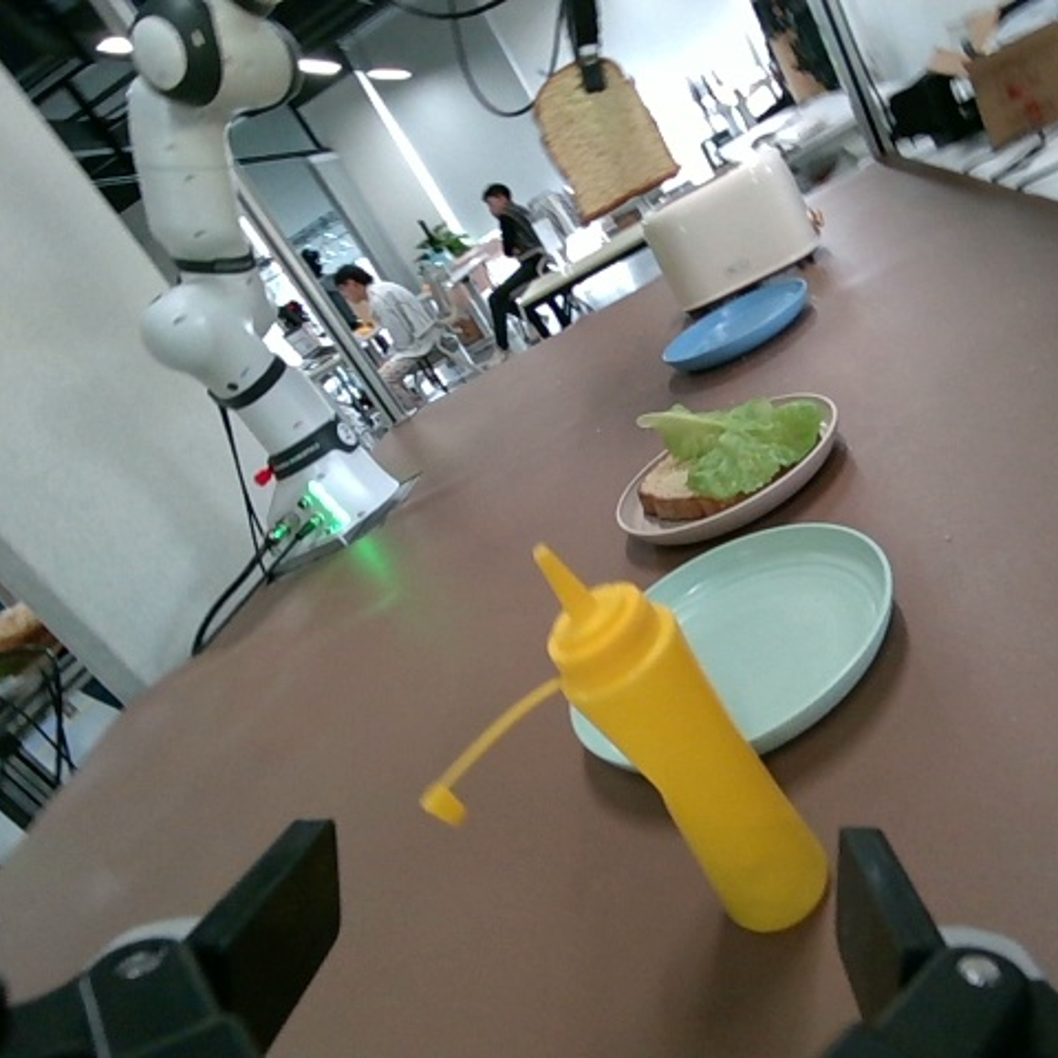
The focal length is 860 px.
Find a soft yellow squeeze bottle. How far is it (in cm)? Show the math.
Position in the image: (633, 677)
Endpoints: (629, 759), (718, 702)
Size in the image = sqrt((718 - 629)**2 + (759 - 702)**2) = 106 px
Actual size ~ 3.7 cm
Depth = focal length * actual size / size in the image = 860 * 3.7 / 106 = 30.0 cm
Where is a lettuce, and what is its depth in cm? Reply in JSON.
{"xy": [737, 450], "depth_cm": 65.1}
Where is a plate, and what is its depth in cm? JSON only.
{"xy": [781, 607], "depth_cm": 50.4}
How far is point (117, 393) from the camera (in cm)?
141.5
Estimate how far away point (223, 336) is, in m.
1.101
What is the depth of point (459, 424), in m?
1.543
